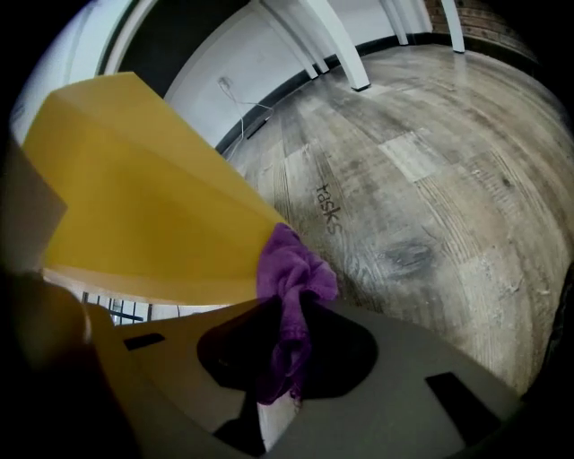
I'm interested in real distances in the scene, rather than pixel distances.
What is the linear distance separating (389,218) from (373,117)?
26.2 centimetres

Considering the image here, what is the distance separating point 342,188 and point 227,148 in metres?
1.293

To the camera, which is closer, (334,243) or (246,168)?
(334,243)

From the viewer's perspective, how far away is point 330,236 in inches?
7.70

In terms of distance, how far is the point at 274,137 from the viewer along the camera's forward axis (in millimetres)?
486

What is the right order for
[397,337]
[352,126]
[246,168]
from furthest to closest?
[246,168], [352,126], [397,337]

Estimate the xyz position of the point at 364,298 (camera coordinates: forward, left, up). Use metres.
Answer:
(0.139, -0.088, -0.079)

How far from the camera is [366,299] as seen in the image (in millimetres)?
137

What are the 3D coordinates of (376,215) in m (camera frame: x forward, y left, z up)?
(0.165, -0.116, 0.021)

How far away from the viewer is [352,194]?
198 millimetres

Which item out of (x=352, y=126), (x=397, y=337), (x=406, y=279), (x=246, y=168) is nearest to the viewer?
(x=397, y=337)

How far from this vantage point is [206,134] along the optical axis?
950mm

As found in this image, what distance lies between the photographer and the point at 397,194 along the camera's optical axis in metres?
0.155

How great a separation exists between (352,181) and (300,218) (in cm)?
11.0

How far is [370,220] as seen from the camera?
0.549ft

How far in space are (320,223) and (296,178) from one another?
13.8cm

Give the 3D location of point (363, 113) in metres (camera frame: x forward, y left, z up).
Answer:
(0.251, -0.184, 0.296)

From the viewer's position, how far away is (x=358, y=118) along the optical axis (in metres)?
0.254

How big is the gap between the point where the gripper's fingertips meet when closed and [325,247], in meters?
0.109

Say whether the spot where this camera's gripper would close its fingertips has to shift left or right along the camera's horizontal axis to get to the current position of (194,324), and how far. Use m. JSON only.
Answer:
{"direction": "left", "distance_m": 0.032}

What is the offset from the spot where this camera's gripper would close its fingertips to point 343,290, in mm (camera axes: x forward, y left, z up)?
(51, -73, -23)

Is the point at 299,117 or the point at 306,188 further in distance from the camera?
the point at 299,117

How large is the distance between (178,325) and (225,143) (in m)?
1.435

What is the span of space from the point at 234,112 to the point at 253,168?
866 millimetres

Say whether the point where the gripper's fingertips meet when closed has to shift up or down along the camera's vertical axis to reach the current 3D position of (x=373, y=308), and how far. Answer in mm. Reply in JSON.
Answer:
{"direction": "down", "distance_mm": 36}

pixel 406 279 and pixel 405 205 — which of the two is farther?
pixel 405 205

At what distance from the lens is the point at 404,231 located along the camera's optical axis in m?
0.137
